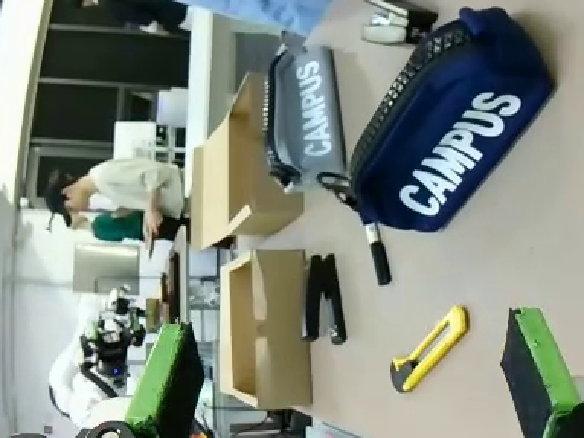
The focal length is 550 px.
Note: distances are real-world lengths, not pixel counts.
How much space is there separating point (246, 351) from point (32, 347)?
17.033 ft

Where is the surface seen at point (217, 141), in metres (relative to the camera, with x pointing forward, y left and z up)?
(1.115, 0.153, 0.157)

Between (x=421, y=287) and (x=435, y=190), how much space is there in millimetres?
120

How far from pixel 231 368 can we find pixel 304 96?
1.686 ft

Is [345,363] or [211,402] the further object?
[211,402]

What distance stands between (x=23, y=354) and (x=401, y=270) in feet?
18.70

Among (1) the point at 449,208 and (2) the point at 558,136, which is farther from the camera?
(1) the point at 449,208

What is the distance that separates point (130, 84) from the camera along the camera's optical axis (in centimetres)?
607.7

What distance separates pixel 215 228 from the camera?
1.10 metres

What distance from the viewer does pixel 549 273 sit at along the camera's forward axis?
1.161 feet

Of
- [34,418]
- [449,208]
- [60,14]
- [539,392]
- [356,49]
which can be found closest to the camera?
[539,392]

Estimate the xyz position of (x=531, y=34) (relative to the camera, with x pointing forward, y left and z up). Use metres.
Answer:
(0.369, -0.177, 0.136)

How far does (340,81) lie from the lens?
0.73 metres

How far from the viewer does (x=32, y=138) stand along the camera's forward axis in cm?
559.1

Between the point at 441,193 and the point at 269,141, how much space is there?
0.33m

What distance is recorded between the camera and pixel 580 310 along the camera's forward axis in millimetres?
324

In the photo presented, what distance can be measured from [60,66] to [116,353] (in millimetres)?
5511

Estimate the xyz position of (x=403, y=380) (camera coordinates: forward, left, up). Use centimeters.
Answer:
(53.1, -11.0, -16.2)

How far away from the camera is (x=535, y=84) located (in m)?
0.34

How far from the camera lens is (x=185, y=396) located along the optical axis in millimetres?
129

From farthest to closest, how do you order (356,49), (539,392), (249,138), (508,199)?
(249,138) → (356,49) → (508,199) → (539,392)

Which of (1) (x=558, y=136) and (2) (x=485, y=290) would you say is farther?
(2) (x=485, y=290)

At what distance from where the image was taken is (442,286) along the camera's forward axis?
487mm
